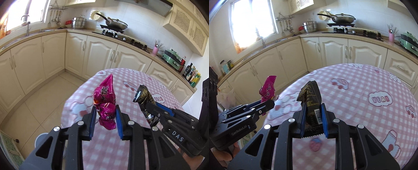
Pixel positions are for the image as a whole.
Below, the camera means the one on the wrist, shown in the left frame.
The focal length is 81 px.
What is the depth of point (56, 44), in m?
0.870
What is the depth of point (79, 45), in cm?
96.3
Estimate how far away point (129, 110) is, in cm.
21.8
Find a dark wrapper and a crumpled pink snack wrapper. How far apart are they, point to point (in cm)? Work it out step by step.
Dark wrapper: at (143, 94), depth ≈ 15.1 cm
Crumpled pink snack wrapper: at (105, 99), depth ≈ 11.3 cm
Offset across the image ≈ 7.6 cm
Depth offset = 15.1 - 11.3 = 3.8 cm
Distance = √(offset across the image² + depth offset²) = √(7.6² + 3.8²) = 8.5 cm
